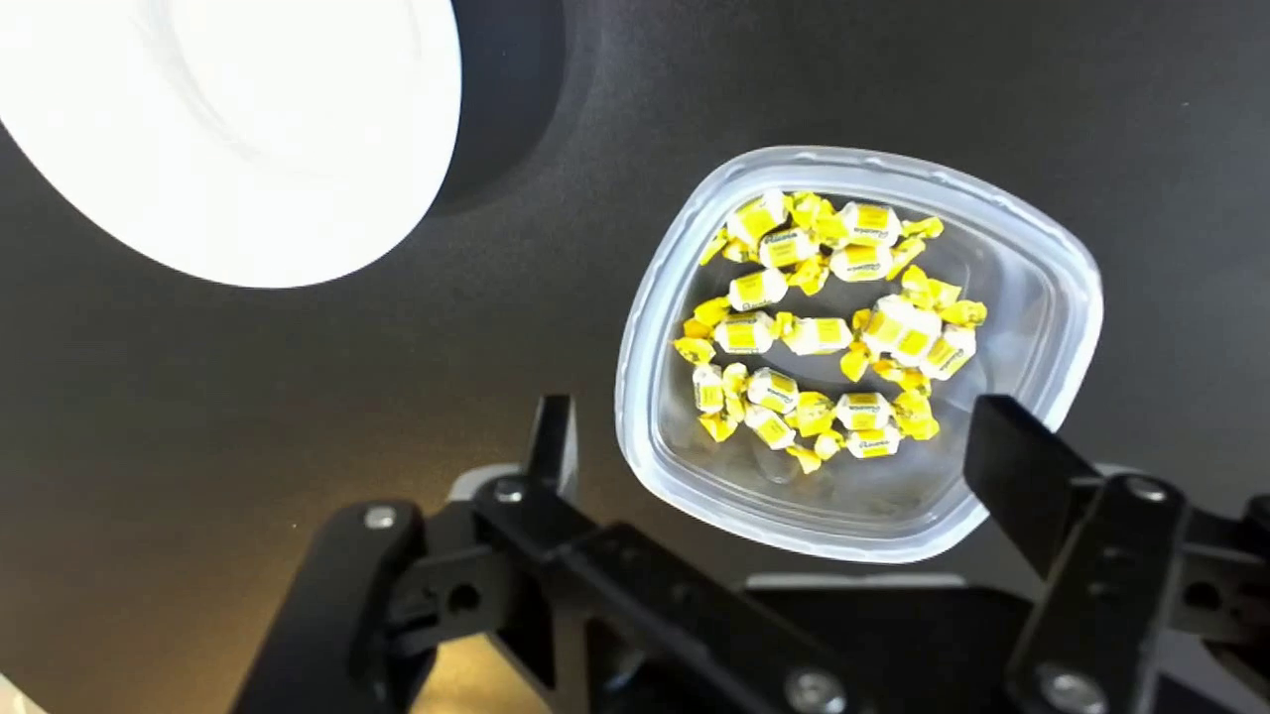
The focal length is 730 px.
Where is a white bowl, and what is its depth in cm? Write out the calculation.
Location: (299, 228)
Endpoints: (17, 144), (454, 144)
Size in pixels = 454 - 17 = 437 px
Physical size ≈ 15.5 cm
Depth = focal length × physical size / size in pixels = 730 × 15.5 / 437 = 25.9 cm
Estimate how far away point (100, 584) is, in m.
0.474
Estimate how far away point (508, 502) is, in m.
0.113
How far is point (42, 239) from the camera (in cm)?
36.1
